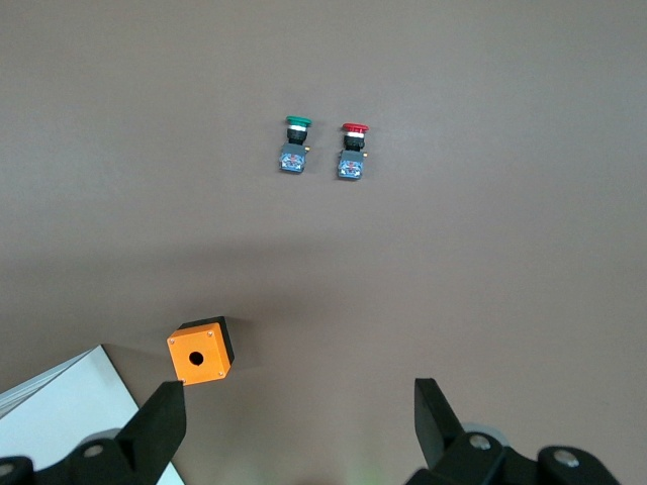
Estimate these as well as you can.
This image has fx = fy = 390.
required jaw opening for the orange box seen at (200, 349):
8.9 cm.
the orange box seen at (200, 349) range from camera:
57.8 cm.
